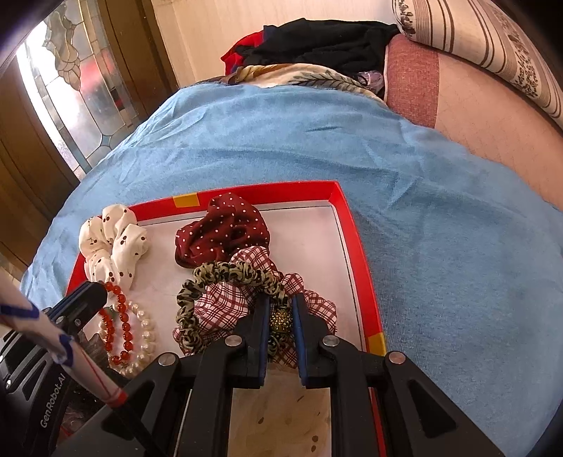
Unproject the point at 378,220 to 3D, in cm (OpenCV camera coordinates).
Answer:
(9.1, -2.0, 17.9)

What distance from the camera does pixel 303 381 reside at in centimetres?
6.5

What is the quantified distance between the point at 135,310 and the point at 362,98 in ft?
1.471

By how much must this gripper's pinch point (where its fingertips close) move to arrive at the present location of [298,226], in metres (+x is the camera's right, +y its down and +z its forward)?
(0.016, -0.050, 0.049)

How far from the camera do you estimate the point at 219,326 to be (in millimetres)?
99

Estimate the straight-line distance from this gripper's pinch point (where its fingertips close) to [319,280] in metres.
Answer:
0.037

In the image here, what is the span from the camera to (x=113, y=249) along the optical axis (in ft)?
0.461

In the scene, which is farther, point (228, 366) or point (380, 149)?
point (380, 149)

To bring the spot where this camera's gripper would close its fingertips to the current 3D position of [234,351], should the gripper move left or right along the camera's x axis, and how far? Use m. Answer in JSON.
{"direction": "left", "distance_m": 0.017}

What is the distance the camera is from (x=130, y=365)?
4.59 inches

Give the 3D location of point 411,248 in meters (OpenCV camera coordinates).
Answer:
(0.115, 0.004, 0.161)

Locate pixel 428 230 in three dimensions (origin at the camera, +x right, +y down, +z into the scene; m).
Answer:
(0.142, -0.012, 0.168)

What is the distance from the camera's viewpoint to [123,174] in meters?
0.292

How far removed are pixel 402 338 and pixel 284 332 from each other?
8.8 cm

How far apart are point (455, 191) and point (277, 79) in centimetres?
40.5

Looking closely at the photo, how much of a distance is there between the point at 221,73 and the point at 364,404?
1059 mm

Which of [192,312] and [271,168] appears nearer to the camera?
[192,312]

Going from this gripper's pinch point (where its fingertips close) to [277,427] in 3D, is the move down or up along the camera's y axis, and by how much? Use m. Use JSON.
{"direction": "down", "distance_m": 0.074}

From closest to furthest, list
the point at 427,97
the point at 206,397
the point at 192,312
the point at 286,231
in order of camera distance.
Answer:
1. the point at 206,397
2. the point at 192,312
3. the point at 286,231
4. the point at 427,97

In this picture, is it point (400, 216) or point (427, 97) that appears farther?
point (427, 97)

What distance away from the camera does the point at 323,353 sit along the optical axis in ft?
0.236

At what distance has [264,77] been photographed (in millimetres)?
382

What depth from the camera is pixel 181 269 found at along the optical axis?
16.5 centimetres

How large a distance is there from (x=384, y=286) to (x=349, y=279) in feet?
0.095

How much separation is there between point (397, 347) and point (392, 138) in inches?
10.83

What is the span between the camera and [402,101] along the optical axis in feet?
0.999

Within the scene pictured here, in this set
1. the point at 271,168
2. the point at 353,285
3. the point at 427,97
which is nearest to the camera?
the point at 353,285
